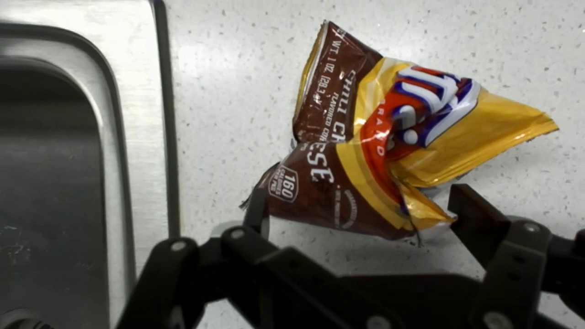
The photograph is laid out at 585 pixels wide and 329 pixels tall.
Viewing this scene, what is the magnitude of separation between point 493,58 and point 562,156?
0.072m

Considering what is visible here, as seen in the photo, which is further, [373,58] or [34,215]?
[34,215]

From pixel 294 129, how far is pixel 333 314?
0.402 ft

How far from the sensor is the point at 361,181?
0.148 metres

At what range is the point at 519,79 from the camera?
198 millimetres

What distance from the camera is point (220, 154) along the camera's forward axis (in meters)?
0.209

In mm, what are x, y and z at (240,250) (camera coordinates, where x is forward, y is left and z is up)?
(103, 17, -28)

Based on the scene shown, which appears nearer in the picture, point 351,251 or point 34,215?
point 351,251

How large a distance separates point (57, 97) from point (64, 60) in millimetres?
123

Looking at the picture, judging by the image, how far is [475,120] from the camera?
14.8 cm

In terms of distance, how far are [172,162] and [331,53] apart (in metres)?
0.118

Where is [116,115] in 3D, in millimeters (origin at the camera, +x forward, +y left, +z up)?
(208, 112, 28)

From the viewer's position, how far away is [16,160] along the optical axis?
1.137 ft

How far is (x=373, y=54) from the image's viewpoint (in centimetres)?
17.0

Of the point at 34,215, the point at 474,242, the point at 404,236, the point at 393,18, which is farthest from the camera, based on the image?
the point at 34,215

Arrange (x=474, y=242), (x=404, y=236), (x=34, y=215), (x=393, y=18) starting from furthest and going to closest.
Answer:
(x=34, y=215) → (x=393, y=18) → (x=404, y=236) → (x=474, y=242)

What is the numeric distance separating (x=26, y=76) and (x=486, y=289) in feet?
0.948

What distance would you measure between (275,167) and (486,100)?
0.107 meters

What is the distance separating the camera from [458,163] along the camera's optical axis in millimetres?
157

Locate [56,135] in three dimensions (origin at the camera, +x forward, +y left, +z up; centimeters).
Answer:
(33.8, 24.2, 2.5)

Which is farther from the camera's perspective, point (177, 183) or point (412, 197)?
point (177, 183)

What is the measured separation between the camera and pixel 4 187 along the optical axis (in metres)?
0.350

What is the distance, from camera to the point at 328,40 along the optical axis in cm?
17.1
